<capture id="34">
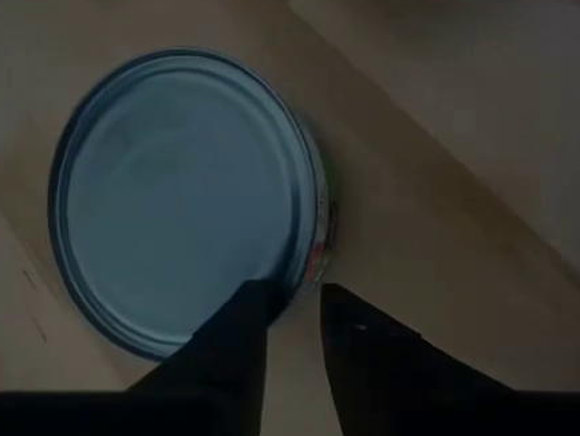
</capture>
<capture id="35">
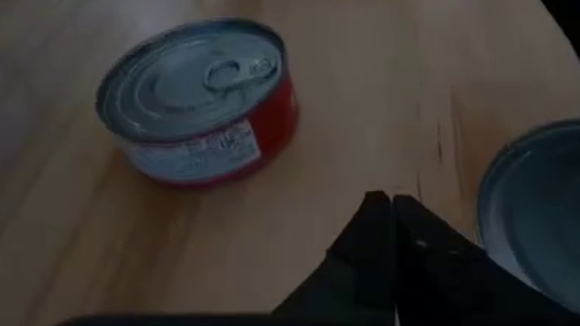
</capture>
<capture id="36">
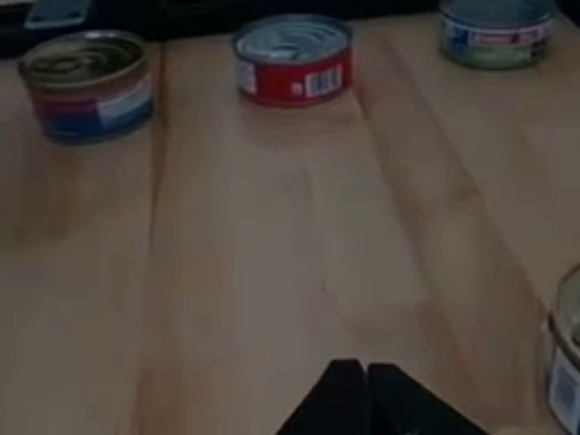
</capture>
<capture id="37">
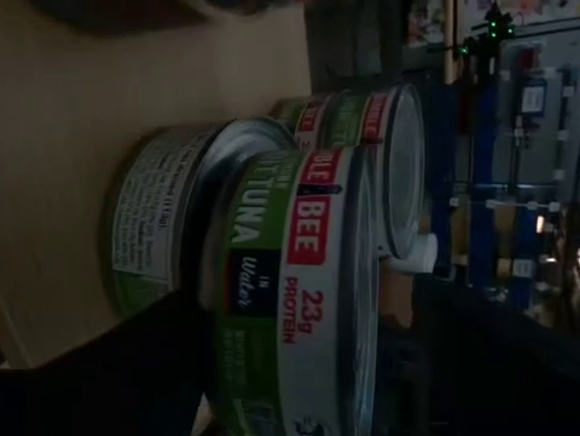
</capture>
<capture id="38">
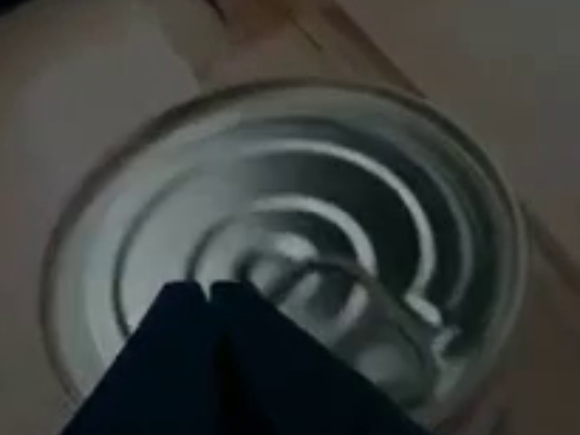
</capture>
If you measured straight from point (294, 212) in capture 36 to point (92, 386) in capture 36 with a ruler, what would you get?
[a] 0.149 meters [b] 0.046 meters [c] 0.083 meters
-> a
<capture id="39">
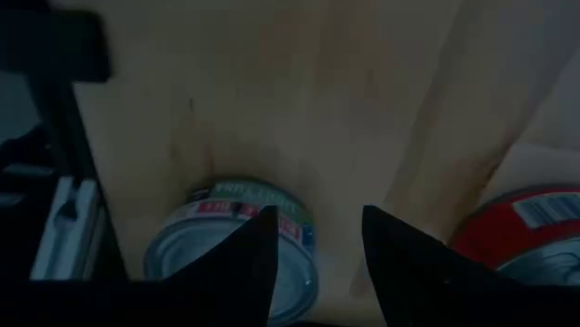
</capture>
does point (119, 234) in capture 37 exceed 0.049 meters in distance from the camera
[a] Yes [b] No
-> a
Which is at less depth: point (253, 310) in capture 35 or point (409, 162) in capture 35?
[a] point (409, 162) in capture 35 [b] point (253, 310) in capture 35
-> b
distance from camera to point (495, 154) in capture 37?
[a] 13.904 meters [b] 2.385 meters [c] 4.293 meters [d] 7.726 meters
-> c
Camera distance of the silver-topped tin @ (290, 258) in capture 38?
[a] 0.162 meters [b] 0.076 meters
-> a
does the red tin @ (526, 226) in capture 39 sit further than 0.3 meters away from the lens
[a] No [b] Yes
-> a
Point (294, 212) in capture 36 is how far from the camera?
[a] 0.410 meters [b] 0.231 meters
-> a
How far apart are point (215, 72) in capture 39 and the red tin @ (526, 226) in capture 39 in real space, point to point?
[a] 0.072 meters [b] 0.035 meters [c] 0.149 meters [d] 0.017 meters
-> c
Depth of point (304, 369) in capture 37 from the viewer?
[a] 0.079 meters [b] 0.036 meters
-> a
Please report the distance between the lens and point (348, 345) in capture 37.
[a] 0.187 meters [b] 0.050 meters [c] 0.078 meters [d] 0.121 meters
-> c
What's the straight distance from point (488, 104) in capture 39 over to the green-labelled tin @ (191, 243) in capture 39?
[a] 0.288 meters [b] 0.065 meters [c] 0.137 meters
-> c
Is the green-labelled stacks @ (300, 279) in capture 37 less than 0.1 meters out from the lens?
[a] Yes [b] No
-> a
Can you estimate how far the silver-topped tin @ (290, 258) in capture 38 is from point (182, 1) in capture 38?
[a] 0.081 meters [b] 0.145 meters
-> b
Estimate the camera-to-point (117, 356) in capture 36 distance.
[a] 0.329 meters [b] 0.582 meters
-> a
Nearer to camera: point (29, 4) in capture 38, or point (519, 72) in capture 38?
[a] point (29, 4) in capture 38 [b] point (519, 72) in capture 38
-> b
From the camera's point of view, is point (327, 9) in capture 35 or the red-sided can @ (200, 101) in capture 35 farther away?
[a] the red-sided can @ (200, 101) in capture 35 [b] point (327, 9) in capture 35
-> b
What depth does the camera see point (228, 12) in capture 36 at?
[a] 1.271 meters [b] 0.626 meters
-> b
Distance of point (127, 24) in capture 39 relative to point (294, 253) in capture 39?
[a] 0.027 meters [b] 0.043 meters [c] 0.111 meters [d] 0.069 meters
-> c
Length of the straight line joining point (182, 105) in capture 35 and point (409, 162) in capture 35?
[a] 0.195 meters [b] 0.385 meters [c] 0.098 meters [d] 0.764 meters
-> c
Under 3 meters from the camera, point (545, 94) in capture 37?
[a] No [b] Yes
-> a
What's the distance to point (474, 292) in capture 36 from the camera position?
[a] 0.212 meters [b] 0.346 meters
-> b
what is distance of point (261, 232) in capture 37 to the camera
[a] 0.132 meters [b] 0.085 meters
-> b
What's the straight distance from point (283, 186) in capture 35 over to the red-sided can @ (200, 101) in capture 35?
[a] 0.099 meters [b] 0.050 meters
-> b
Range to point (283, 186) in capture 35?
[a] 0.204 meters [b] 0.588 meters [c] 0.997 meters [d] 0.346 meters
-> a
